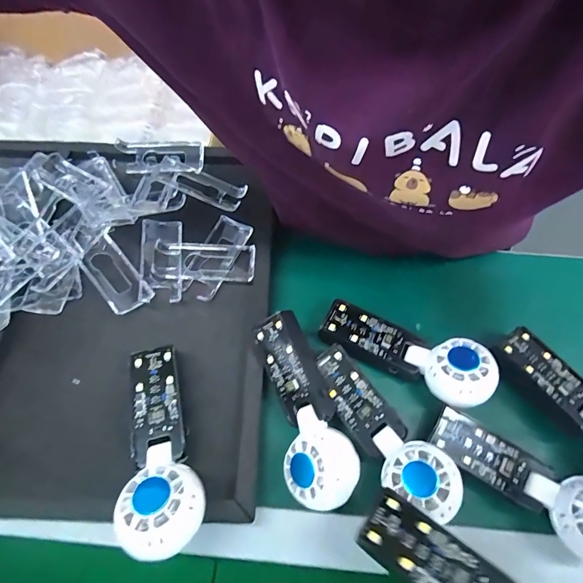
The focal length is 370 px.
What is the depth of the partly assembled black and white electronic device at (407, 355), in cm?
36.1
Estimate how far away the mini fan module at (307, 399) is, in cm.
33.1
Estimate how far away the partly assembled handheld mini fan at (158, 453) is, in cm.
31.1
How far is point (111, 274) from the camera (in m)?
0.398
